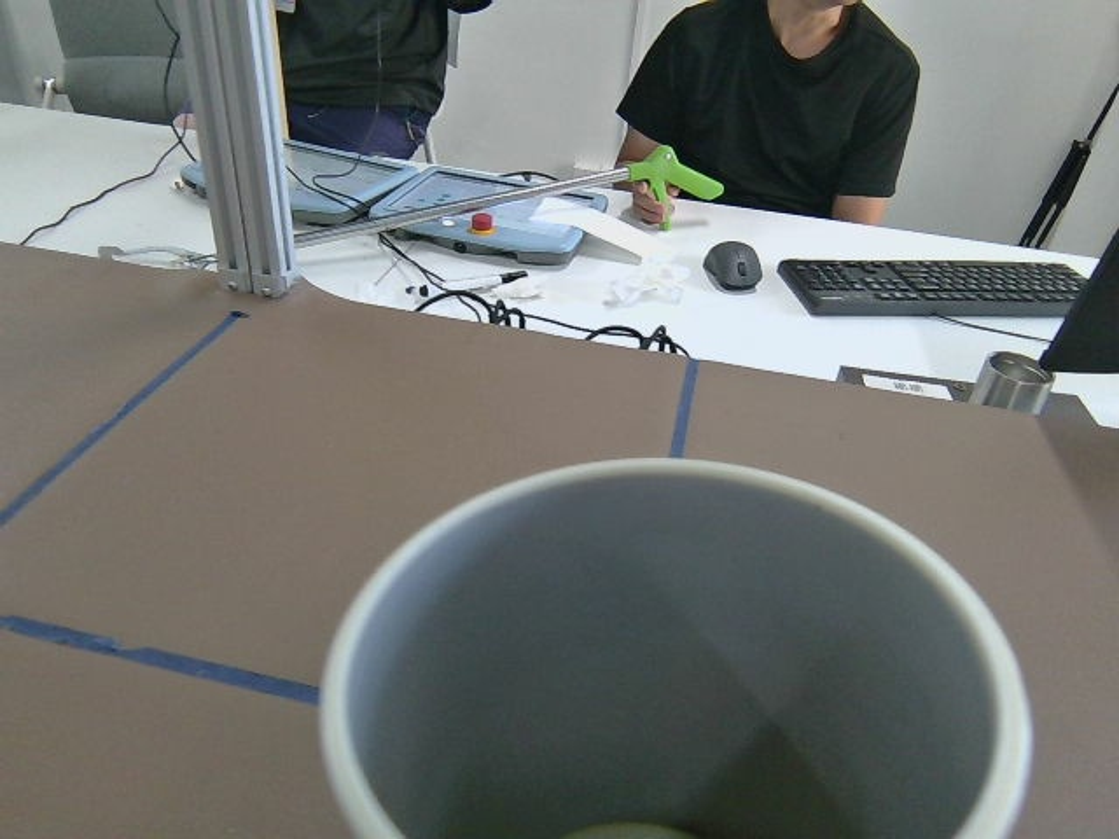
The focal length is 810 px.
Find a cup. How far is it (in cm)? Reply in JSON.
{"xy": [619, 647], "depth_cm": 14.4}
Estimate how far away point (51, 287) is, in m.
0.728
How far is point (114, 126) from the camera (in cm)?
141.9
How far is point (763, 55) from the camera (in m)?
1.336
